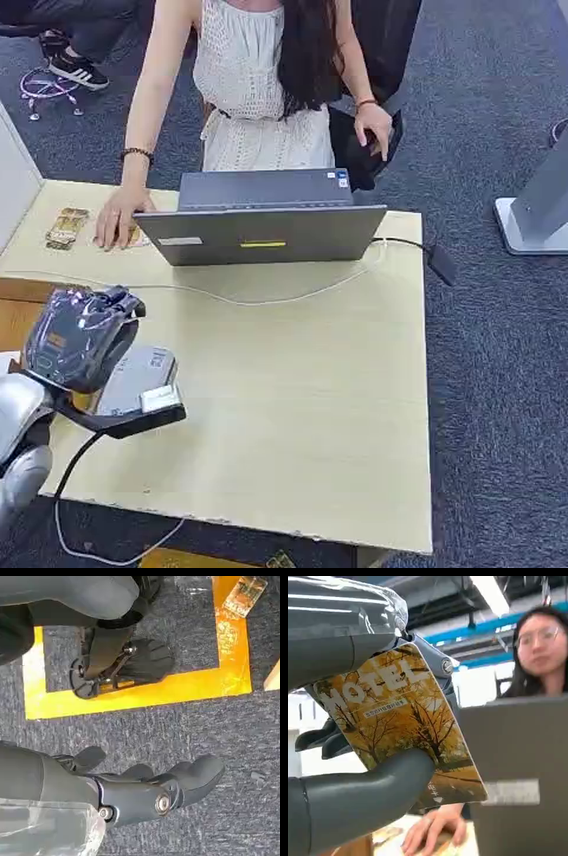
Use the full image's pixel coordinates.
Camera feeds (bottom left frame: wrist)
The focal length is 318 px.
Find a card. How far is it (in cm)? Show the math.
Pixel: (244, 591)
Edge pixels: (233, 612), (256, 577)
Size in the image = √((256 − 233)² + (612 − 577)²) = 42 px
Physical size ≈ 8.6 cm
Depth = focal length × physical size ÷ size in the image = 318 × 8.6 ÷ 42 = 65.1 cm
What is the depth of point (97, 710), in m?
0.729
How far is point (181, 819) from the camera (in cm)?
65.2
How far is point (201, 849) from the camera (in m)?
0.634
